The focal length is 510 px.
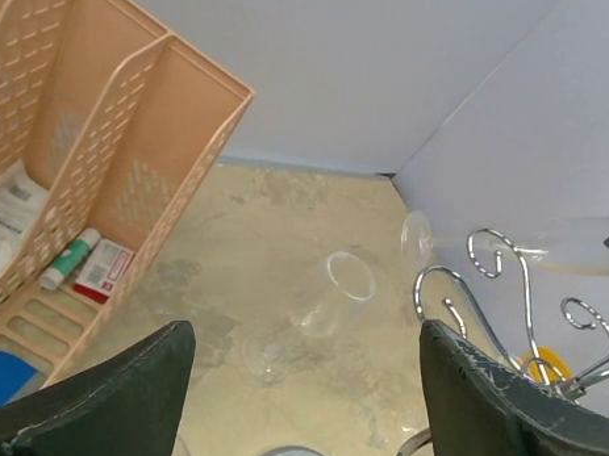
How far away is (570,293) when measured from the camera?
2.684 ft

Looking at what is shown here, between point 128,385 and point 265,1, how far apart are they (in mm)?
624

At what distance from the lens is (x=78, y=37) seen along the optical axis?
0.447 m

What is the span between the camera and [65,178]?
16.03 inches

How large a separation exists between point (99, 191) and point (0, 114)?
4.77 inches

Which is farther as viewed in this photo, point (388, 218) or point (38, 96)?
point (388, 218)

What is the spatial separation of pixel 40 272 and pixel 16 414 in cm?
49.1

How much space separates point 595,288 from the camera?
0.787 m

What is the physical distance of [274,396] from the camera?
0.587 meters

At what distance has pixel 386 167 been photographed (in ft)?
3.503

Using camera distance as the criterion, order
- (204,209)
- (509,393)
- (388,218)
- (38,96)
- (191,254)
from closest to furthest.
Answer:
(509,393) → (38,96) → (191,254) → (204,209) → (388,218)

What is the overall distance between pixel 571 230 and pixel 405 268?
426 mm

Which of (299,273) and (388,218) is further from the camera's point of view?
(388,218)

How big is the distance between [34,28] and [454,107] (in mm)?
774

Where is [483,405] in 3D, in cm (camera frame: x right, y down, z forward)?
(3.1, 3.1, 8.5)

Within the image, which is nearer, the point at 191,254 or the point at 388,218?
the point at 191,254

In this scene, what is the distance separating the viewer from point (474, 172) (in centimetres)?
96.6

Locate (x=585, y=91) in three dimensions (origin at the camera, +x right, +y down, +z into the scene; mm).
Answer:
(460, -224, 813)

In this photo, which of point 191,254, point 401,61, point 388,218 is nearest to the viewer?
point 191,254

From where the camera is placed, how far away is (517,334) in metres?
0.886

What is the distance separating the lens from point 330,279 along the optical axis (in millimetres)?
492

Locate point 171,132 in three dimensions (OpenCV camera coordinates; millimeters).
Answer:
(-121, -87, 477)

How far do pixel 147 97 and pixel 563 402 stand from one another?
44.3 centimetres
